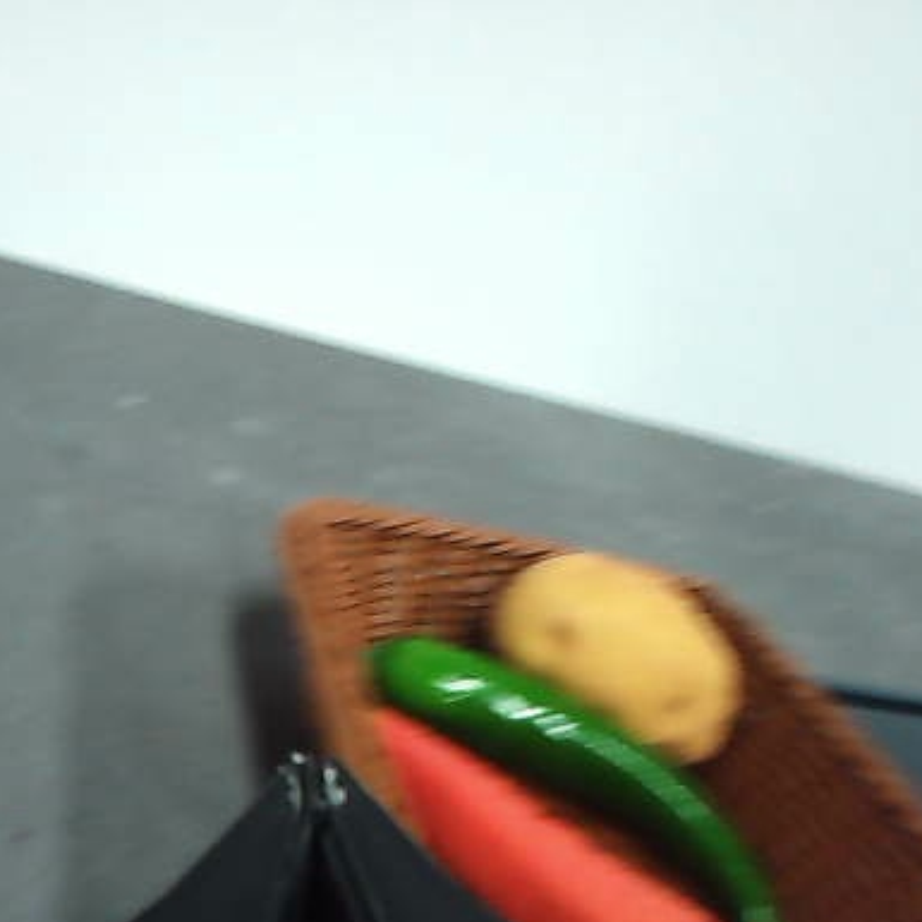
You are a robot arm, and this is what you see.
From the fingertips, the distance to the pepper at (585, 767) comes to 24 cm.
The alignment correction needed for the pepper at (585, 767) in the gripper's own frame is 9 cm right and 11 cm down.
